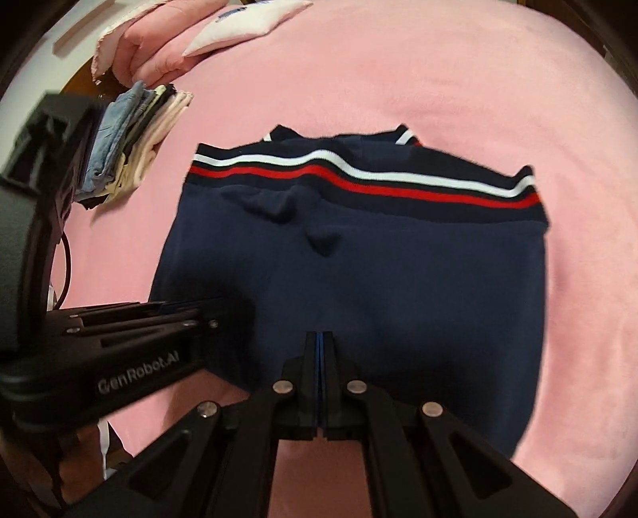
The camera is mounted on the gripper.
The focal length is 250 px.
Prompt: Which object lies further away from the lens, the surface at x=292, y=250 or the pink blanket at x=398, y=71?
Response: My answer is the pink blanket at x=398, y=71.

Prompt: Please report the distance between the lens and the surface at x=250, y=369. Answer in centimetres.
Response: Approximately 14.2 cm.

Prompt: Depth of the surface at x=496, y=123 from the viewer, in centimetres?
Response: Looks like 14.6 cm.

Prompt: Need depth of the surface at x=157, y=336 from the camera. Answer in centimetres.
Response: 7.5 cm from the camera.

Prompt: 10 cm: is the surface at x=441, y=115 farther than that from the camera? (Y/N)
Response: Y

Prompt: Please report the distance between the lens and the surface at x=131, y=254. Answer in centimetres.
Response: It's 28.4 cm away.

